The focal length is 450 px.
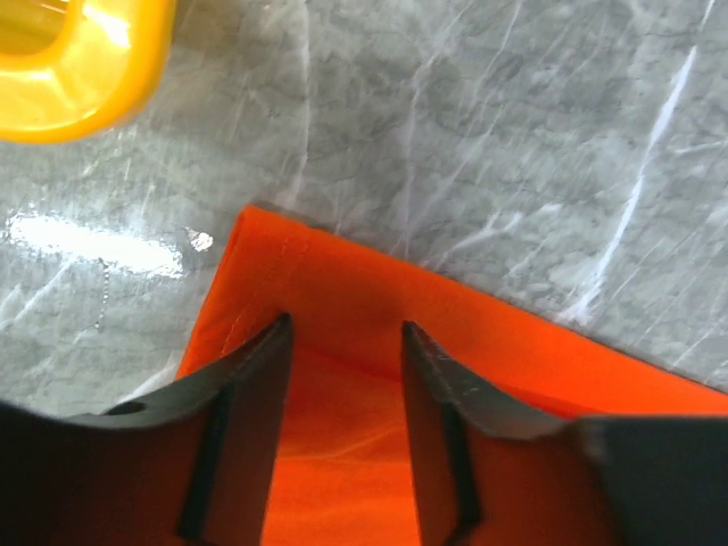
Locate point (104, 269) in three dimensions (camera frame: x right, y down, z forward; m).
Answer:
(-0.078, -0.002, 0.134)

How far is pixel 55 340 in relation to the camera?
139mm

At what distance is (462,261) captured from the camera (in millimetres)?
159

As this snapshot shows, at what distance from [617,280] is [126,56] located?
0.591 feet

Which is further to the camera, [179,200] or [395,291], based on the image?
[395,291]

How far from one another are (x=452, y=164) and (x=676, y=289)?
118 mm

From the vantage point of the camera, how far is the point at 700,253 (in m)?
0.18

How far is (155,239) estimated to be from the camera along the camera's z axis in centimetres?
13.4

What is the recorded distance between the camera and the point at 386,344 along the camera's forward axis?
159 millimetres

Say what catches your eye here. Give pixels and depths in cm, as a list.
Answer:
- orange cloth [342, 274]: 14.6 cm

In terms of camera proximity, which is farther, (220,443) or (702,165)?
(702,165)

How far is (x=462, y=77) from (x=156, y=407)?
4.79 inches

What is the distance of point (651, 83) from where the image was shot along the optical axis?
149 millimetres

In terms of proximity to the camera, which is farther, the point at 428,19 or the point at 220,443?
the point at 428,19

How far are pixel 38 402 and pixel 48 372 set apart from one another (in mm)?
12

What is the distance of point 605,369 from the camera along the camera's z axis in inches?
7.37

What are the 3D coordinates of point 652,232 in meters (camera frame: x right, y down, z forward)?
(0.113, -0.017, 0.172)

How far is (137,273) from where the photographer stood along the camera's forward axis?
0.14m
